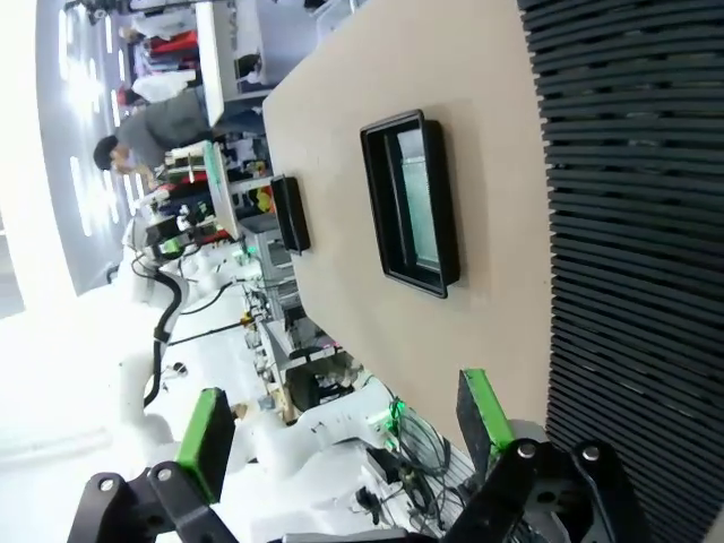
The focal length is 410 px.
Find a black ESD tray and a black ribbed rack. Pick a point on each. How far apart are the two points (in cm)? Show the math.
Black ESD tray: pixel (403, 146), depth ≈ 45.4 cm
Black ribbed rack: pixel (629, 72), depth ≈ 17.3 cm
Gap in the image plane ≈ 11.0 cm
Depth gap = 45.4 - 17.3 = 28.1 cm
Distance = √(gap in the image plane² + depth gap²) = √(11.0² + 28.1²) = 30.2 cm
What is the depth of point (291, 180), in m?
0.86
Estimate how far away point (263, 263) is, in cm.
251.1
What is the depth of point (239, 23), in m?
3.88
